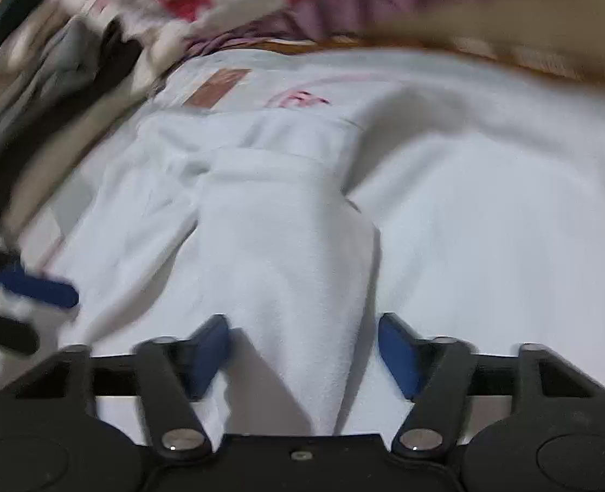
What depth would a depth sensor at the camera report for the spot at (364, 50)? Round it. 12 inches
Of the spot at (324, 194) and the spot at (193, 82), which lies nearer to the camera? the spot at (324, 194)
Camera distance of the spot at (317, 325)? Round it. 6 inches
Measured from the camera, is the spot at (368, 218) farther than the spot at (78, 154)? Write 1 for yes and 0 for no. 0
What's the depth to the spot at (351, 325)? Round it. 6 inches
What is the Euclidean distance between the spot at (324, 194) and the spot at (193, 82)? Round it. 14 inches
